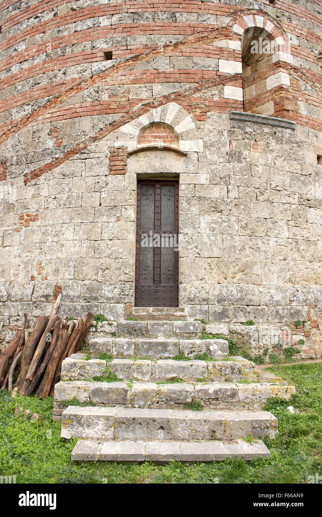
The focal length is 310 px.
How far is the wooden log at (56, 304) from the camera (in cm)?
535.2
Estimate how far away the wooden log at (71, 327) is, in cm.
486.3
